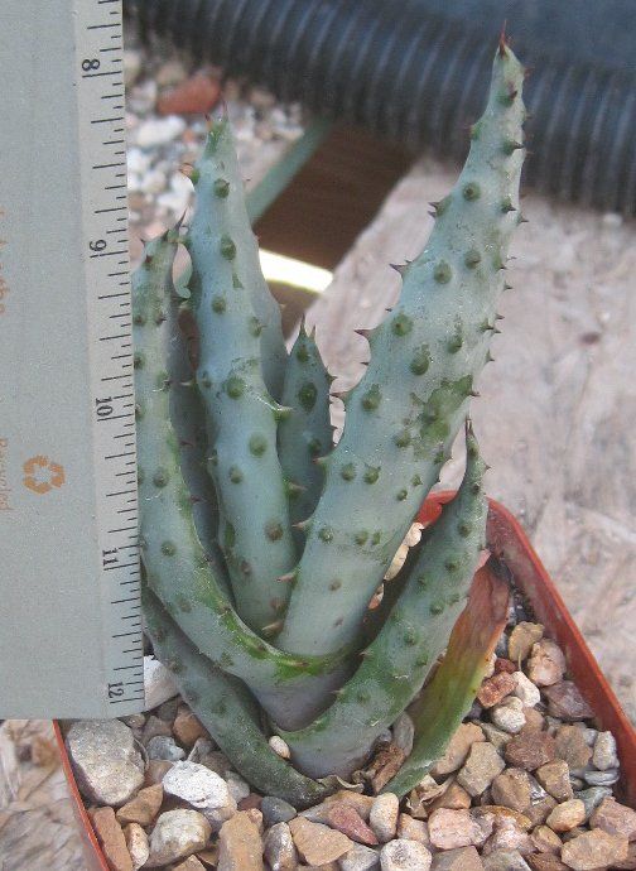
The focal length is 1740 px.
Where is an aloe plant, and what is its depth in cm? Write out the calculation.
Location: (304, 496)
Opposite edges: (273, 793), (500, 48)
Span in the image = √((500 − 273)² + (793 − 48)²) = 779 px
Physical span ≈ 14.7 cm
Depth = focal length × physical span ÷ span in the image = 1740 × 14.7 ÷ 779 = 32.8 cm
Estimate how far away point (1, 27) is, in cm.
27.8
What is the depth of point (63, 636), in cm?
33.9
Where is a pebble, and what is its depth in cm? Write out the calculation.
Location: (105, 760)
Opposite edges: (85, 720), (124, 803)
Span in the image = √((124 − 85)² + (803 − 720)²) = 92 px
Physical span ≈ 1.8 cm
Depth = focal length × physical span ÷ span in the image = 1740 × 1.8 ÷ 92 = 34.0 cm
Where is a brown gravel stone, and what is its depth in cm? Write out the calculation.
Location: (594, 850)
Opposite edges: (562, 856), (626, 845)
Span in the image = √((626 − 562)² + (856 − 845)²) = 65 px
Physical span ≈ 1.3 cm
Depth = focal length × physical span ÷ span in the image = 1740 × 1.3 ÷ 65 = 34.8 cm
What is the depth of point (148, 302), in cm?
32.4
